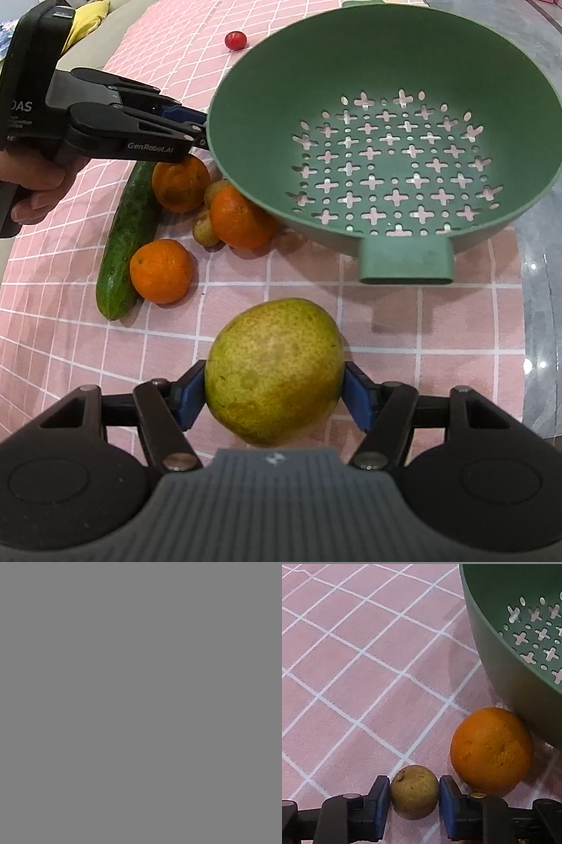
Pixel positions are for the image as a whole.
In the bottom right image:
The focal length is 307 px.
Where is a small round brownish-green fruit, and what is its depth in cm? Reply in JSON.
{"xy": [415, 792], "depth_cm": 13.9}
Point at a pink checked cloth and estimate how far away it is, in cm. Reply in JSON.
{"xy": [301, 610], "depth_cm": 25.5}
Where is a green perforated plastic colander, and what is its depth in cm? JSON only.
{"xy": [502, 610], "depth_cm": 22.3}
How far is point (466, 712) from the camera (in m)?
0.195
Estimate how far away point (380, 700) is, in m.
0.203
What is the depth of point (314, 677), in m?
0.216
